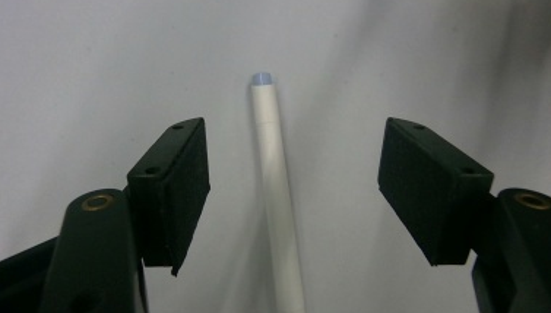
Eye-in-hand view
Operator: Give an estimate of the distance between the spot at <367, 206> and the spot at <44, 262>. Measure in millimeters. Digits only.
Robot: 145
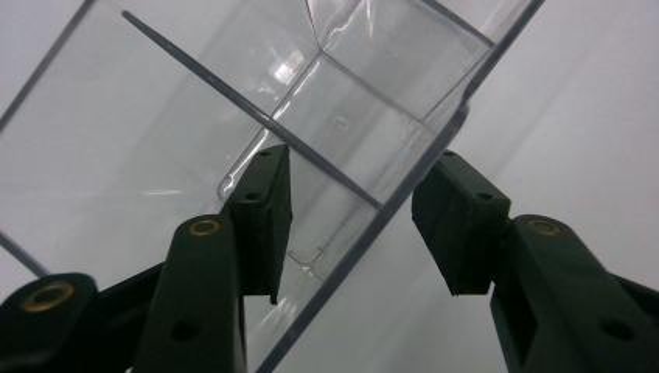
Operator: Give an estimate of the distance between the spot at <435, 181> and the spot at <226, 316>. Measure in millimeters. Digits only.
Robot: 66
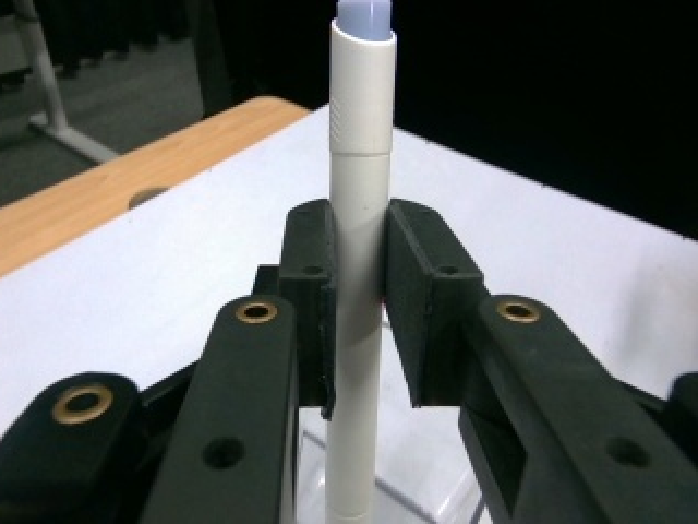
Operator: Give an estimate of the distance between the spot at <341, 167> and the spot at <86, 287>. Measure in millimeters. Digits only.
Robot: 274
